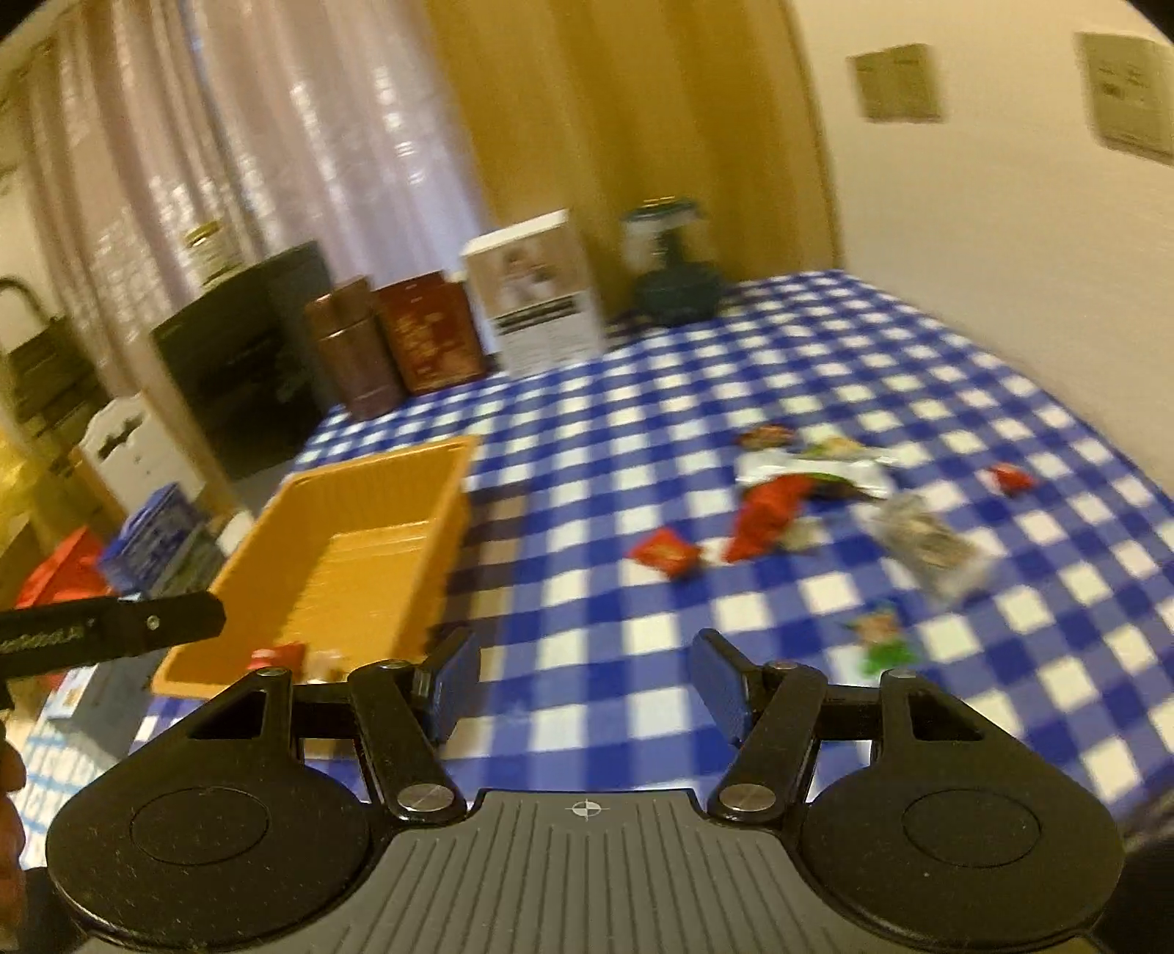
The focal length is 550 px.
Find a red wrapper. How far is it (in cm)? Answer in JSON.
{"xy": [772, 505], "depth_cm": 31.4}
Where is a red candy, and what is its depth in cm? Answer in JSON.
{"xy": [1012, 478], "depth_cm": 30.0}
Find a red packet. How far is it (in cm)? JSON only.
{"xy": [662, 551], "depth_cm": 35.2}
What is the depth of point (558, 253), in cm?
60.9
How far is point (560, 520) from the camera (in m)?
0.439
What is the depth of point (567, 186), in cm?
68.4
